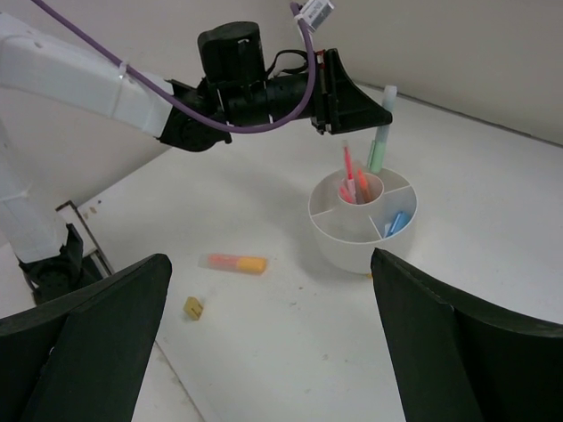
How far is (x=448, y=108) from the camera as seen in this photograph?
0.744 metres

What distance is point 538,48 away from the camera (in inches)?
21.84

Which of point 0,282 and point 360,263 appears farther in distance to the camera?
point 0,282

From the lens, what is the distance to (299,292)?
0.515m

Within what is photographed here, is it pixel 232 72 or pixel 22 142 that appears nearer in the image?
pixel 232 72

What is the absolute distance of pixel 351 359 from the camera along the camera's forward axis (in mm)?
435

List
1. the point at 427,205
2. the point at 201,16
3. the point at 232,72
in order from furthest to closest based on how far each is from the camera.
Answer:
the point at 201,16
the point at 427,205
the point at 232,72

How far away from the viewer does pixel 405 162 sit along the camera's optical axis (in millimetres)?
651

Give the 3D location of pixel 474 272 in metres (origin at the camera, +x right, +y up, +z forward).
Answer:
(0.264, -0.085, 0.476)

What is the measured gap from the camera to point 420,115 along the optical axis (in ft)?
2.417

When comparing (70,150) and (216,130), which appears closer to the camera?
(216,130)

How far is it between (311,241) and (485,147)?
367 millimetres

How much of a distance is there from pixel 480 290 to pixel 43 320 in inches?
19.67

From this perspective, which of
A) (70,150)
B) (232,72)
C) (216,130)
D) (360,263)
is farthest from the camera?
(70,150)

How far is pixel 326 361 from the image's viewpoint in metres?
0.440

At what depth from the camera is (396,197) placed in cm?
48.9

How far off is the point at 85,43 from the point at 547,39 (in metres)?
0.797

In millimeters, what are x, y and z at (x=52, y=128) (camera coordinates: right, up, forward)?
(-459, 165, 700)

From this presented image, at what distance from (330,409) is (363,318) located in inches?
4.73

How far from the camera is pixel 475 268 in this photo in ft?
1.575

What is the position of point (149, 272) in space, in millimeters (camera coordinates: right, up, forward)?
(-48, -22, 126)

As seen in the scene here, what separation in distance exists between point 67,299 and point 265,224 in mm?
528

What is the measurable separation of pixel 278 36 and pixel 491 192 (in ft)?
2.248
